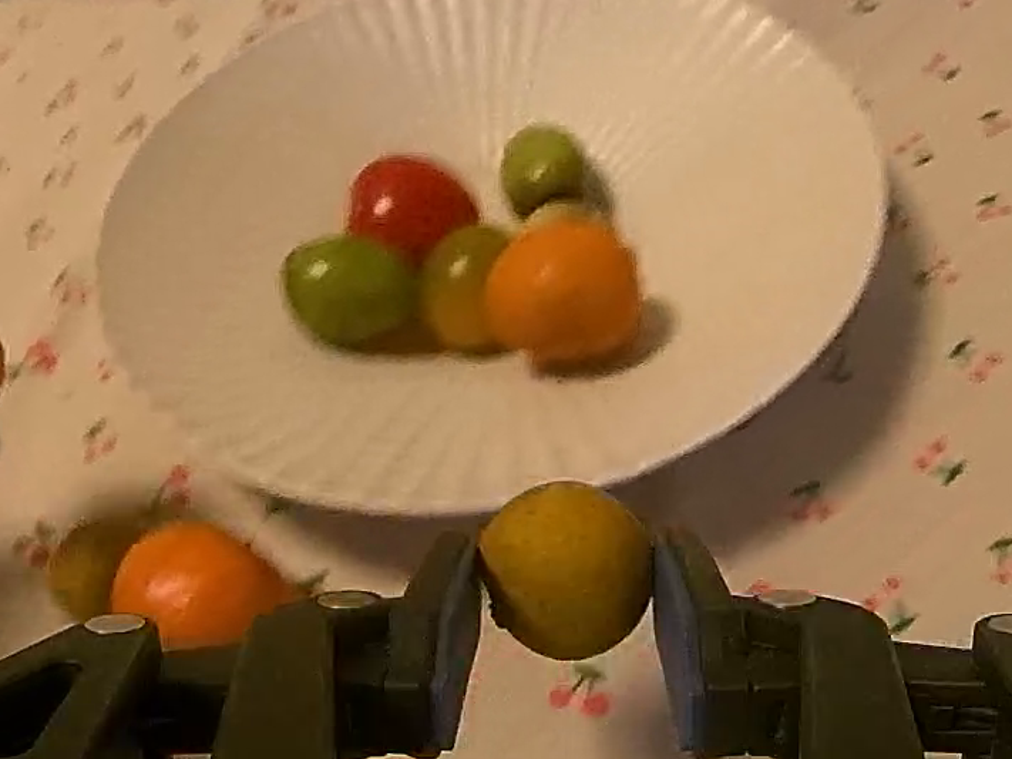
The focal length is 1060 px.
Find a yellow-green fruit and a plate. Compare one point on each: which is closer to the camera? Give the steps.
Yellow-green fruit: at (567, 567), depth ≈ 12.1 cm
Plate: at (710, 113), depth ≈ 30.9 cm
Compare the depths: 12.1 < 30.9
Closer to the camera: yellow-green fruit
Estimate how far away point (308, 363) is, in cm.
26.9
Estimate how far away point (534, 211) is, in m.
0.300
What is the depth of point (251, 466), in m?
0.218
